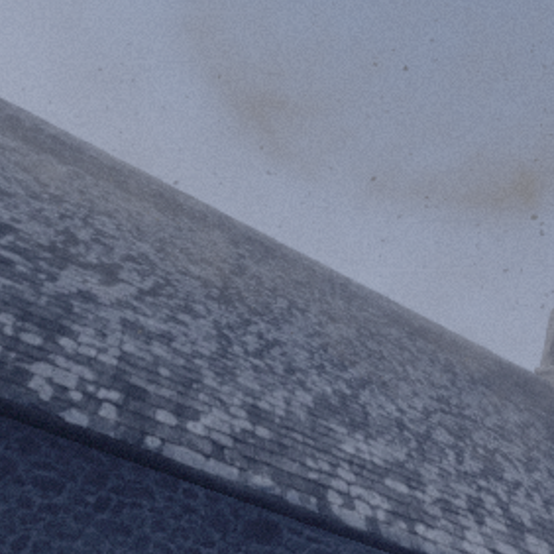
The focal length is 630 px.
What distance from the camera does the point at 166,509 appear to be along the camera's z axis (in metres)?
10.6

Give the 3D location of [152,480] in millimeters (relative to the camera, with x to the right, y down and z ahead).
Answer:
(-1688, 2898, 10591)

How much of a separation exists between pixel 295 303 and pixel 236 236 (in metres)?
2.83

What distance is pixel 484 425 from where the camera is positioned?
54.2 feet

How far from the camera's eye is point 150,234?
618 inches

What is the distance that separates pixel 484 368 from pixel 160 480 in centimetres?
1211

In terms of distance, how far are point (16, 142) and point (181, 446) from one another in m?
9.14

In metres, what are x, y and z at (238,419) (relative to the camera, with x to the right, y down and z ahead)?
(-0.52, 2.39, 12.01)

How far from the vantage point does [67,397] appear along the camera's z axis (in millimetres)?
10509

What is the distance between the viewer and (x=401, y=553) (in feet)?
38.0

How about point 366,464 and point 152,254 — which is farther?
point 152,254

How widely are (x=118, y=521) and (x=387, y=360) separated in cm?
813

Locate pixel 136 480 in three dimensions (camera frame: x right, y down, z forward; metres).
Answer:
(-1.90, 2.86, 10.51)

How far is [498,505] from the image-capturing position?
14017mm

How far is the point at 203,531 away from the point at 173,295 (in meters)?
4.88

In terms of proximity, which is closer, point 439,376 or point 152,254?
point 152,254

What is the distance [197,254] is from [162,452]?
6381 mm

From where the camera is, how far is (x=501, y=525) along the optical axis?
44.4 ft

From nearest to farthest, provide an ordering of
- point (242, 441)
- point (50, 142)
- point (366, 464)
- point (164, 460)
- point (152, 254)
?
point (164, 460) < point (242, 441) < point (366, 464) < point (152, 254) < point (50, 142)

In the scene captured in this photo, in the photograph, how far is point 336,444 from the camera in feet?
42.1

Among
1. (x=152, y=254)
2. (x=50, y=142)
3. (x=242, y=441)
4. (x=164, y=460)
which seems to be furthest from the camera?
(x=50, y=142)

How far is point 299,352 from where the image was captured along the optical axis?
1469cm
